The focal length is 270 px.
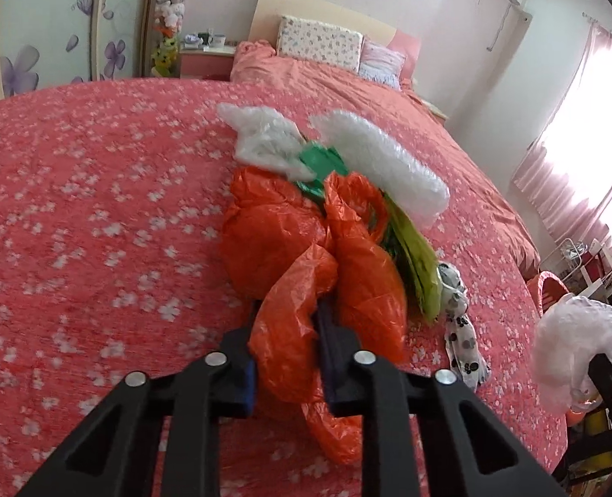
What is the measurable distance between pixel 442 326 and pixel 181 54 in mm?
2108

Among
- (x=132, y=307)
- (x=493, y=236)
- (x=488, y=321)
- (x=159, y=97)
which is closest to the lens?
(x=132, y=307)

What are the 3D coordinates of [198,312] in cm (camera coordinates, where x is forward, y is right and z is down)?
(12.9, -5.6, 3.4)

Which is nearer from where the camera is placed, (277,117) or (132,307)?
(132,307)

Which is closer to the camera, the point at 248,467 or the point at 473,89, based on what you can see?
the point at 248,467

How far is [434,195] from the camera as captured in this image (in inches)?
6.56

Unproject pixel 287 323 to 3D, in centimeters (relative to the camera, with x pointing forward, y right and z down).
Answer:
(8.8, -0.6, 2.5)

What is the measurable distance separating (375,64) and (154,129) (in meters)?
2.258

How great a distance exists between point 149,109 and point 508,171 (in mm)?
3087

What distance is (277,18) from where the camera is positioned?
4.889ft

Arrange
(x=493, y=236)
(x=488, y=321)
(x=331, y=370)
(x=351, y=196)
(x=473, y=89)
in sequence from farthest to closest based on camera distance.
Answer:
1. (x=473, y=89)
2. (x=493, y=236)
3. (x=488, y=321)
4. (x=351, y=196)
5. (x=331, y=370)

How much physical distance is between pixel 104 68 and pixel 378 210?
1.876 m

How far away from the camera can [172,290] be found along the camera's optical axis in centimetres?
13.1

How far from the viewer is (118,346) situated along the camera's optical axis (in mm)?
102

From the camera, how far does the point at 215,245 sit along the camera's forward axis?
0.159m

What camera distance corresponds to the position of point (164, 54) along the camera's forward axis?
4.707 feet

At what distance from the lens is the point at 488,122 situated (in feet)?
7.491

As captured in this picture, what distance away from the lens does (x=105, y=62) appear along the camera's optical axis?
3.221ft

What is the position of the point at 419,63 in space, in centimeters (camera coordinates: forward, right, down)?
(202.5, 116.5, -182.8)

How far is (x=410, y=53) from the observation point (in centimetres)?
186.9

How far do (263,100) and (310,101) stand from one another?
8.3 cm

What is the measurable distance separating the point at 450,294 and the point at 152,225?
205mm

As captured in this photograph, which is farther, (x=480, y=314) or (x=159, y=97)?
(x=159, y=97)
